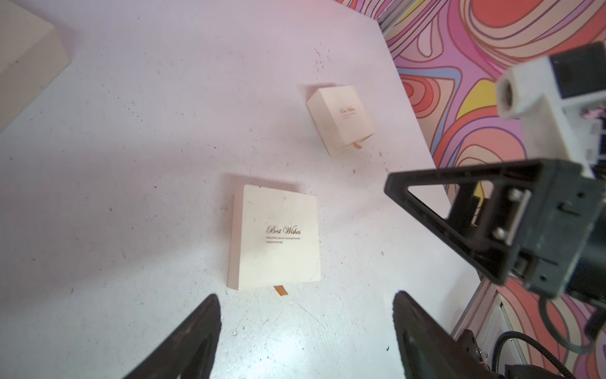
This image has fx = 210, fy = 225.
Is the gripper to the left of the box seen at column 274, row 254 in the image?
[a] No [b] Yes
a
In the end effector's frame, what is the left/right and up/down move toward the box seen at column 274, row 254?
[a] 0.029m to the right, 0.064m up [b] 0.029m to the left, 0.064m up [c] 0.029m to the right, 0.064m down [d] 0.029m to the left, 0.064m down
d
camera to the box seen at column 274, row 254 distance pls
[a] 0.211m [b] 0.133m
a
